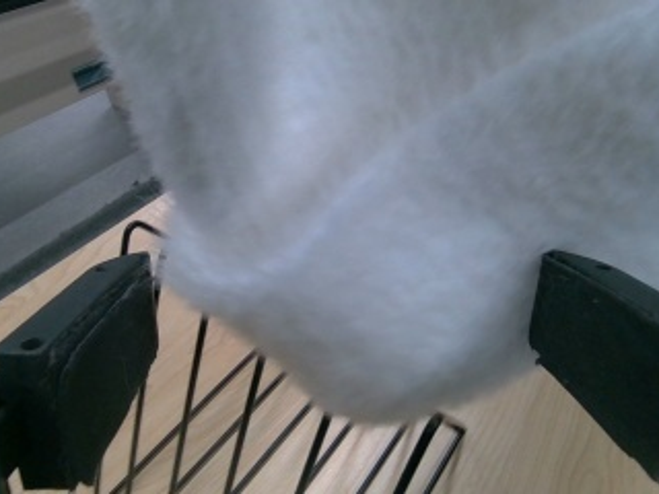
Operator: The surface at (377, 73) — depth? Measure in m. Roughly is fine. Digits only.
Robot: 0.10
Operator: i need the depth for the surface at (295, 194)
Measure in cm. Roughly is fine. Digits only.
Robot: 11
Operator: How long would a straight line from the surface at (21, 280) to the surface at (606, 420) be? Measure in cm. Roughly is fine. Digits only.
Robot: 143
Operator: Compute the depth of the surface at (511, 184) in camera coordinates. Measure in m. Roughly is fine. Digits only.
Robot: 0.10
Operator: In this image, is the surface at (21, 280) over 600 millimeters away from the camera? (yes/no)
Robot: yes
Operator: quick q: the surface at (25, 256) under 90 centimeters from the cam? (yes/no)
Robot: no
